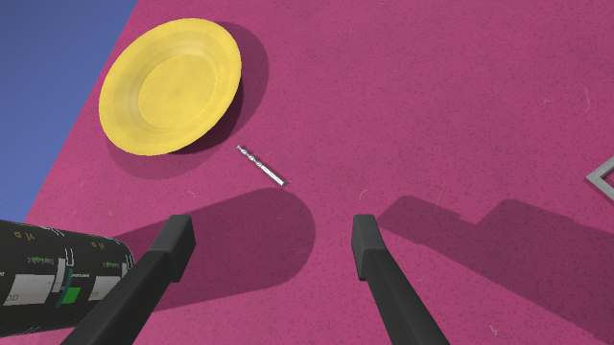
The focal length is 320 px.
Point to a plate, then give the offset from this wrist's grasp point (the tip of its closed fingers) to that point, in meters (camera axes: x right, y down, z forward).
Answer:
(170, 86), offset (-0.114, -0.112, 0.142)

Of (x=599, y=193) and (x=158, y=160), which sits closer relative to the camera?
(x=599, y=193)

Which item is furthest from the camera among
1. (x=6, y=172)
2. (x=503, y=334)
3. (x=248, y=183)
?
(x=6, y=172)

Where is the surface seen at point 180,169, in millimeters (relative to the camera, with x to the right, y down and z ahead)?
(-110, -3, 277)

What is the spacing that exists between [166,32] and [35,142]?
1.530 m

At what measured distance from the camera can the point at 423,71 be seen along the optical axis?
0.256m

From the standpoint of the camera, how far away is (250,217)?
24.8 cm

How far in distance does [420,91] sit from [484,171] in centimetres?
7.7

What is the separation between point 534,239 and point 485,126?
83 millimetres

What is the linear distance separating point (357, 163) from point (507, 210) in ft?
0.342

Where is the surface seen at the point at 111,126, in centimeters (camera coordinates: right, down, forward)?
(-17.9, -4.2, 29.1)

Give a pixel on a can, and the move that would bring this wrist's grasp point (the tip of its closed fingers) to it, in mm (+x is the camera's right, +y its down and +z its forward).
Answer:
[54, 276], offset (-132, 32, 24)

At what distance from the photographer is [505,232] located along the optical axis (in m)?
0.206

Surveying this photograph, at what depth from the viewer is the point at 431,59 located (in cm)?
25.7

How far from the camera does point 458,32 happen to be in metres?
0.260

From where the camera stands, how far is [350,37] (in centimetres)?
28.2

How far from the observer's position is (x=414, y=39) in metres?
0.267

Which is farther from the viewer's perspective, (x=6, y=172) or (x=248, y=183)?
(x=6, y=172)

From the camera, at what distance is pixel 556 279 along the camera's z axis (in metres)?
0.191
